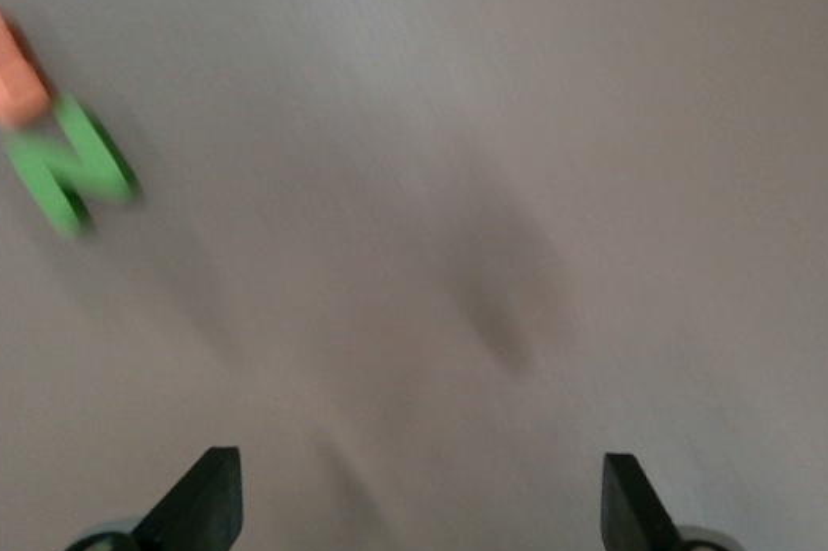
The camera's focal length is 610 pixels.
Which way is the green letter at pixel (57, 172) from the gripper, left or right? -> left
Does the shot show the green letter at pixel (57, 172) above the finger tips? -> yes
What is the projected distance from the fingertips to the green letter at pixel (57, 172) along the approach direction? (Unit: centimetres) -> approximately 4.1 centimetres
